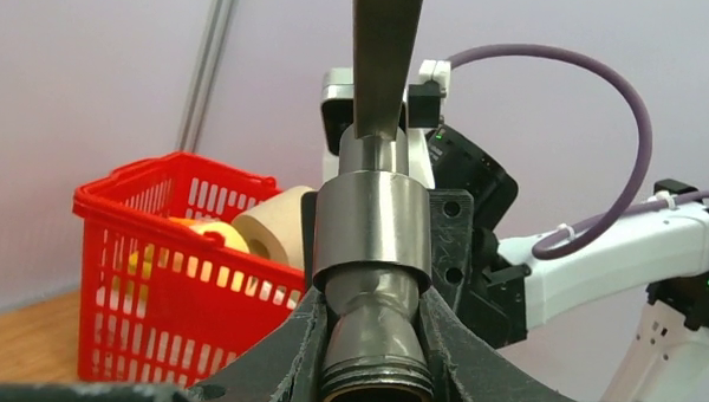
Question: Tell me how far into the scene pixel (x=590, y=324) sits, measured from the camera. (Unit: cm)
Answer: 78 cm, roughly.

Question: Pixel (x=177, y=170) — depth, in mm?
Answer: 796 mm, roughly.

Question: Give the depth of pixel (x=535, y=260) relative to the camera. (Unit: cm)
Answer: Roughly 37 cm from the viewpoint.

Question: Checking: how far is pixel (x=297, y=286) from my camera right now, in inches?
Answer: About 21 in.

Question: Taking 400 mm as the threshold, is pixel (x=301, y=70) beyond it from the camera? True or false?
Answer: True

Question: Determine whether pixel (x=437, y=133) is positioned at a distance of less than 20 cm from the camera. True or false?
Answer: False

